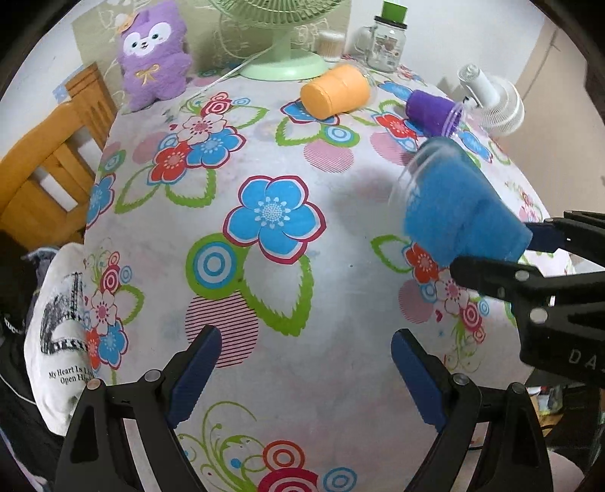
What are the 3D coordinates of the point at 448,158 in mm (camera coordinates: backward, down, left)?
(-103, -59, -81)

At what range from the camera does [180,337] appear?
155 mm

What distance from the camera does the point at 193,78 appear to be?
1.063ft

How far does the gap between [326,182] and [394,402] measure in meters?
0.205

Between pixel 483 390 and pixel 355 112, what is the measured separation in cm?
34.0

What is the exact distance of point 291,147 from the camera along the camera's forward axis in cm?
23.6

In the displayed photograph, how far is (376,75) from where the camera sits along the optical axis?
1.160ft

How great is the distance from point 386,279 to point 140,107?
1.602 ft

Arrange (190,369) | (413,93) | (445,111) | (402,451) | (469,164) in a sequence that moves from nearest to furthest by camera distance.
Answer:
(190,369) < (469,164) < (402,451) < (445,111) < (413,93)

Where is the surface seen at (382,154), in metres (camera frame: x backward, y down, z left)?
(-0.241, -0.128, -0.092)

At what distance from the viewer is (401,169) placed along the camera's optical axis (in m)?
0.235

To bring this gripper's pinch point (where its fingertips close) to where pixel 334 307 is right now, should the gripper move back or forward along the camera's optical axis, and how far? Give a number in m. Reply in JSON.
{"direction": "forward", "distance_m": 0.042}

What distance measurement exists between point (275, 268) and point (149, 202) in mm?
159

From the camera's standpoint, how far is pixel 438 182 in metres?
0.104

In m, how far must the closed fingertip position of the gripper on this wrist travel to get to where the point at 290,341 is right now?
0.038

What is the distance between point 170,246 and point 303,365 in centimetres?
15.1

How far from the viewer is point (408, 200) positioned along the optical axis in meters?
0.118

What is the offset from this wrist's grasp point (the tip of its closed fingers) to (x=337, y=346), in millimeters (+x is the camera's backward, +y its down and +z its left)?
(-31, 25, -24)

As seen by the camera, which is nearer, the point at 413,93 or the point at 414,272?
the point at 414,272

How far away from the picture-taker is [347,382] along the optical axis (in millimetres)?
151

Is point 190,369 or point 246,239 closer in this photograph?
point 190,369

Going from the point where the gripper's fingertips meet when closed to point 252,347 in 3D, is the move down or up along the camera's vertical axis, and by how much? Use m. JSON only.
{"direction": "down", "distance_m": 0.026}

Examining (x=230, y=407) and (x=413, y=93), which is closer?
(x=230, y=407)

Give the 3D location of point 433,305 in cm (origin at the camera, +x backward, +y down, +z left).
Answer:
(-17.6, 3.6, -11.2)

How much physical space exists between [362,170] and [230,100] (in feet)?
0.772

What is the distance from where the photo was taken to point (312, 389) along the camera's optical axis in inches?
5.83

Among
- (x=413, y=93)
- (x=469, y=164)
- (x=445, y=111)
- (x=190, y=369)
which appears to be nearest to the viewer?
(x=190, y=369)
